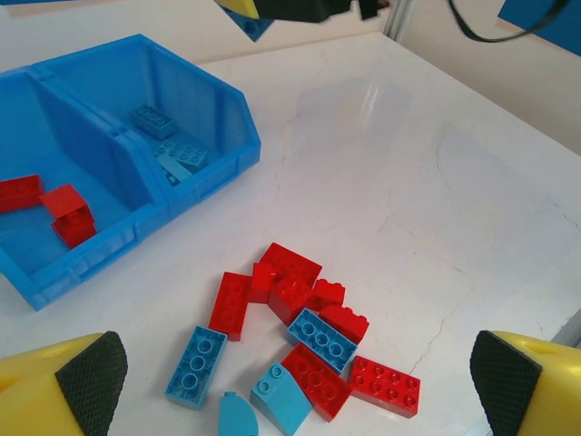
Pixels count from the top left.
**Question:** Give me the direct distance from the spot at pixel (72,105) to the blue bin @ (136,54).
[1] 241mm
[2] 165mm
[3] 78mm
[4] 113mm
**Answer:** 2

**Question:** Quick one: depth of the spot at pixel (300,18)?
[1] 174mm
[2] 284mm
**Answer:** 1

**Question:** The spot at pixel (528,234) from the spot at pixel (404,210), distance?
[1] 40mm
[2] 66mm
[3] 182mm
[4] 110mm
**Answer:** 3

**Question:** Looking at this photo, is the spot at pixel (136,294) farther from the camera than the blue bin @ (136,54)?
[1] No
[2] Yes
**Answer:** 1

